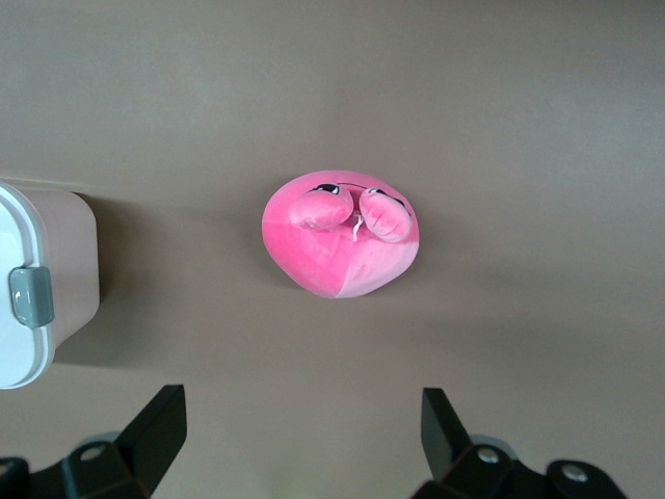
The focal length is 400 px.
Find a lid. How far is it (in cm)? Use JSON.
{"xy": [26, 298], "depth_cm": 40.1}
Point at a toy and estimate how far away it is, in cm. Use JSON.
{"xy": [340, 231], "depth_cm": 39.5}
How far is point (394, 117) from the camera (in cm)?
51.1
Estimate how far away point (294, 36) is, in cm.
49.4
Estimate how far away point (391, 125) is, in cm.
51.3
